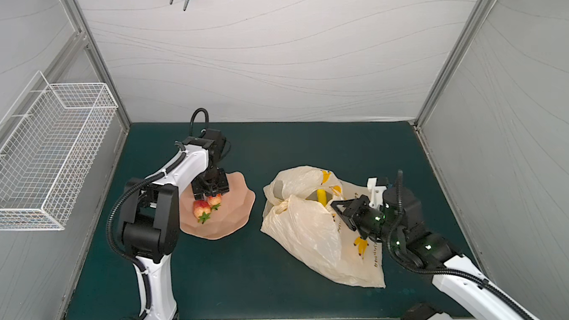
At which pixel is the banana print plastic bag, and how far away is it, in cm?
(299, 212), 76.4 cm
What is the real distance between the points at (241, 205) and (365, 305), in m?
0.445
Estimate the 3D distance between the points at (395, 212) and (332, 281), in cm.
34.4
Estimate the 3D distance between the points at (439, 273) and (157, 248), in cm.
49.1
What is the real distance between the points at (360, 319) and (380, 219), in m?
0.316
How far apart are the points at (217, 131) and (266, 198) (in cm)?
29.5
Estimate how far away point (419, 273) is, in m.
0.563
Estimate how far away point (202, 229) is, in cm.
92.7
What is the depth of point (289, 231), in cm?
79.2
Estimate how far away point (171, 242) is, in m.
0.547
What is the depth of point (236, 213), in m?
0.970
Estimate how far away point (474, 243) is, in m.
0.977
